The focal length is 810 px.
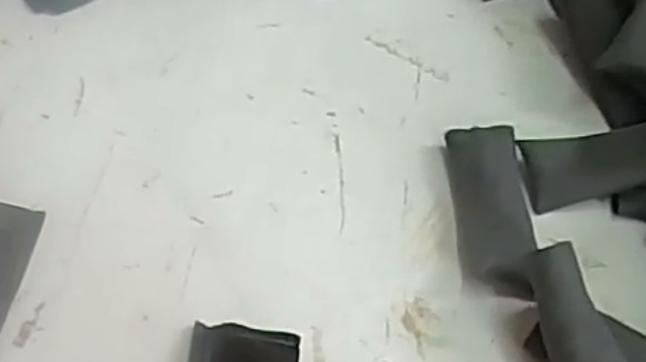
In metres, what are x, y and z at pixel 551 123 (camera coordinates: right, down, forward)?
(0.137, -0.035, 0.503)

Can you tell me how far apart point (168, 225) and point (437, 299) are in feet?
0.491

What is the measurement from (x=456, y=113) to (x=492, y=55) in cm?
6.5

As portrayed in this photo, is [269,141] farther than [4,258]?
Yes

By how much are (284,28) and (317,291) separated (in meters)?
0.212

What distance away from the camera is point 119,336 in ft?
1.308

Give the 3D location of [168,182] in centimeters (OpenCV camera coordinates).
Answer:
(-8.9, 0.1, 46.3)

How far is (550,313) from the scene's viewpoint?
382 millimetres

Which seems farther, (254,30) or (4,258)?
(254,30)

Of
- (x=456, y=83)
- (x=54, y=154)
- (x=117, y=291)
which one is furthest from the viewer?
(x=456, y=83)

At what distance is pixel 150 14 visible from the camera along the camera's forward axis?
55.9 cm

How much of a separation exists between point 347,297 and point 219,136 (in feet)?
0.429

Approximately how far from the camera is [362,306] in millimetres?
422

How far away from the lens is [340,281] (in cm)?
43.0

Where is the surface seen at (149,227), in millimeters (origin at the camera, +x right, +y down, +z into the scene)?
(-96, 26, 442)

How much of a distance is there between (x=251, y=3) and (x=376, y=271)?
23.4cm

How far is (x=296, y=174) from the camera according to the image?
473mm

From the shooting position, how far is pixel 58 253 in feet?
1.401

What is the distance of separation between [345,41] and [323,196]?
0.136 metres

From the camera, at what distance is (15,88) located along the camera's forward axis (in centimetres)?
50.4

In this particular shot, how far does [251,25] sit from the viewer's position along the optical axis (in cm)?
55.8

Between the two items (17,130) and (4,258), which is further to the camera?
(17,130)

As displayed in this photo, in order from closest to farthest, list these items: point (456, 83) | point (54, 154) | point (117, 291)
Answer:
point (117, 291) → point (54, 154) → point (456, 83)
